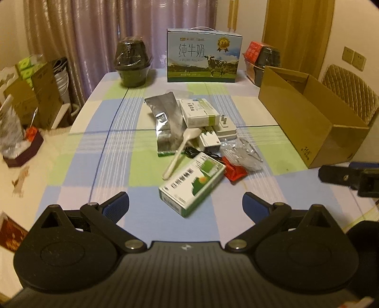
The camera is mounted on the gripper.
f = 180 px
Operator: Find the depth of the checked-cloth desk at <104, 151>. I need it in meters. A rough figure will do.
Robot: 0.37 m.
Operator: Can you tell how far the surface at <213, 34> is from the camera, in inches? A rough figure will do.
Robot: 21 in.
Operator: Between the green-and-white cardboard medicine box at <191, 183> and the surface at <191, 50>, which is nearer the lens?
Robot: The green-and-white cardboard medicine box at <191, 183>.
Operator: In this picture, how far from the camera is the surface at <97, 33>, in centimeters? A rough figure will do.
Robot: 101 cm.
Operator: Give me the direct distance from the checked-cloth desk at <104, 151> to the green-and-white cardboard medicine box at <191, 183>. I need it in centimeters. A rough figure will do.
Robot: 22 cm.
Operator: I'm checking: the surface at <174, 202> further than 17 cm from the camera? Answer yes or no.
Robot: Yes.
